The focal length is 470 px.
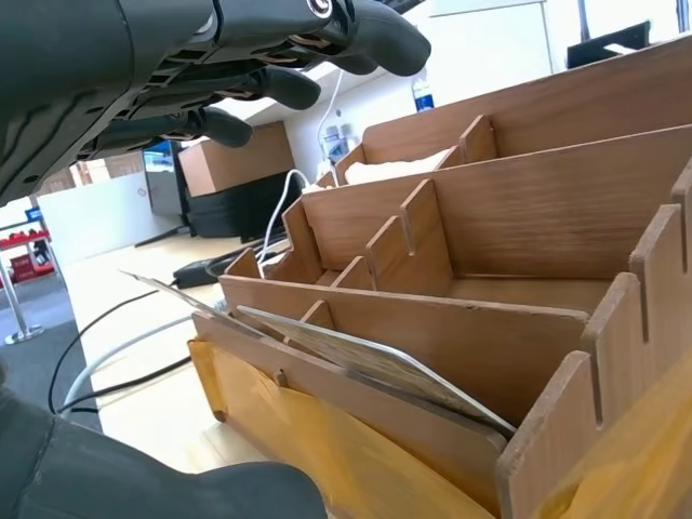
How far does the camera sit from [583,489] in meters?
0.103

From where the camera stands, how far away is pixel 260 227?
3.244 ft

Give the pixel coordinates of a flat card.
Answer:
(374,363)

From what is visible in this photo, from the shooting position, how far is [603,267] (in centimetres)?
17.1

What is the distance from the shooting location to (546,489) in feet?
0.313
